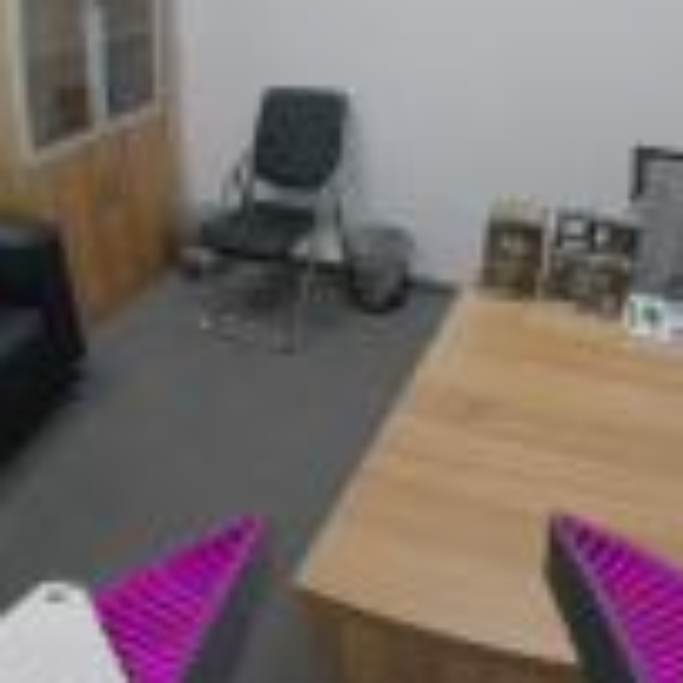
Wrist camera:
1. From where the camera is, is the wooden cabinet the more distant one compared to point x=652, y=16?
Yes
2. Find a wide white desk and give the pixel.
I don't see any wide white desk in this image.
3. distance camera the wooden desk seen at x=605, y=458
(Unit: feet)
2.2 ft
